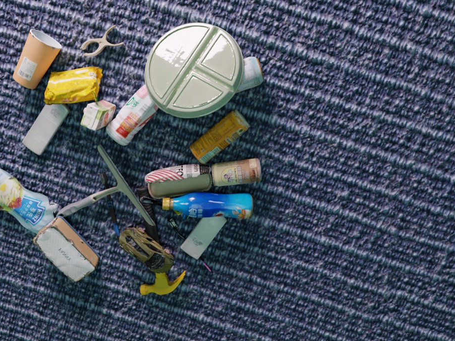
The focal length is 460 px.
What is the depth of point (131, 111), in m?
1.06
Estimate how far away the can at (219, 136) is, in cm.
109.3
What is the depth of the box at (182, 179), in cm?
112.5
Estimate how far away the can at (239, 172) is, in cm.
111.1
